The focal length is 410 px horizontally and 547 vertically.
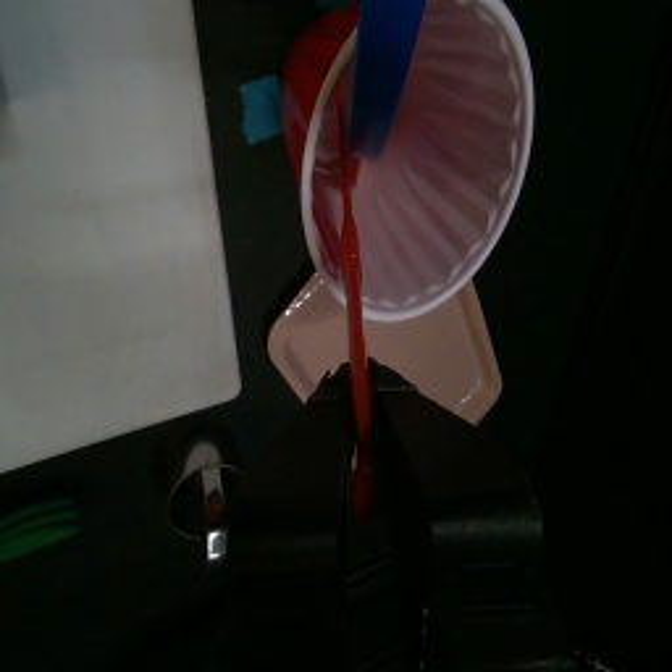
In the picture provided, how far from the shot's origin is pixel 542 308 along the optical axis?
0.415 meters

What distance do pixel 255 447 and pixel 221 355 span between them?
7.8 centimetres

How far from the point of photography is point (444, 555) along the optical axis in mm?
71

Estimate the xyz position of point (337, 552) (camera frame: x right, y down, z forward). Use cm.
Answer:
(0.0, 2.8, 7.1)

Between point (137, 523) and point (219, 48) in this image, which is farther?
point (137, 523)

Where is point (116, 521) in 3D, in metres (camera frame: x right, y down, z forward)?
(-0.174, 0.108, 0.319)

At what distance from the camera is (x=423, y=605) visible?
0.261 ft

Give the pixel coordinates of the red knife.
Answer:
(350, 316)

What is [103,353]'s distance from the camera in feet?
0.857

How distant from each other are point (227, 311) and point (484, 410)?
292 millimetres

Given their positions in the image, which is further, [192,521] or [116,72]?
[192,521]

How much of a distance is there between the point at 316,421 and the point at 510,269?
325mm

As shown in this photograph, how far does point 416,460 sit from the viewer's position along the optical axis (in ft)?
0.275

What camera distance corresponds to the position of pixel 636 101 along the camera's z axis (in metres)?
0.350

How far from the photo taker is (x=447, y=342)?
14.99 inches

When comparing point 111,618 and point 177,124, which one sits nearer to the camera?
point 177,124

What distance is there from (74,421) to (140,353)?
0.057 metres

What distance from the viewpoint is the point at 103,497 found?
12.03 inches
